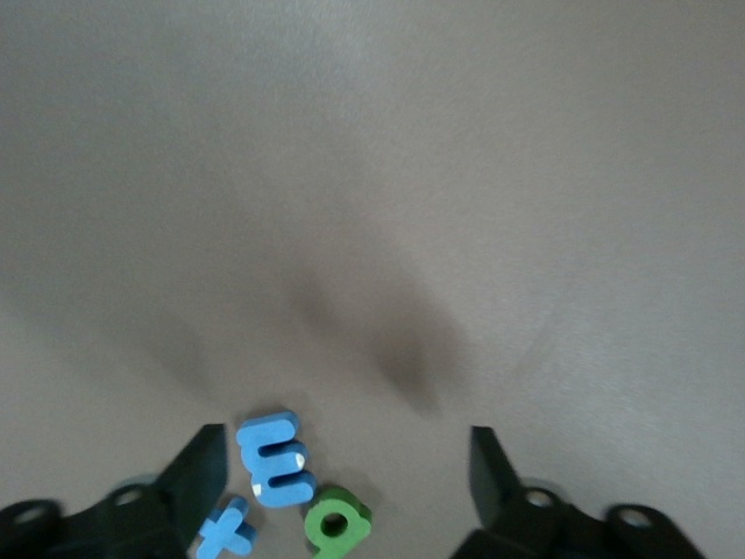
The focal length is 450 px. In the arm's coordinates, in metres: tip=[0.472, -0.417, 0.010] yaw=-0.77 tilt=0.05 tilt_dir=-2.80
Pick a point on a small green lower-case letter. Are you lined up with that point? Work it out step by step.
Small green lower-case letter: at (338, 521)
Going straight down, the gripper lands at: (351, 432)
Error right in the image: about -0.007 m
Error up in the image: about -0.040 m
Image right, in the arm's axes = (cos(yaw), sin(yaw)) = (cos(-0.77), sin(-0.77)) = (0.718, -0.696)
Image up, in the arm's axes = (-sin(yaw), cos(yaw)) = (0.696, 0.718)
Move = error right * image right + error up * image up = -0.007 * (0.718, -0.696) + (-0.040) * (0.696, 0.718) = (-0.033, -0.024) m
Target = tip + move = (0.472, -0.417) + (-0.033, -0.024) = (0.439, -0.441) m
Length of the move = sqrt((-0.033)^2 + (-0.024)^2) = 0.041 m
Lined up (within 0.02 m)? 0.041 >= 0.02, so no
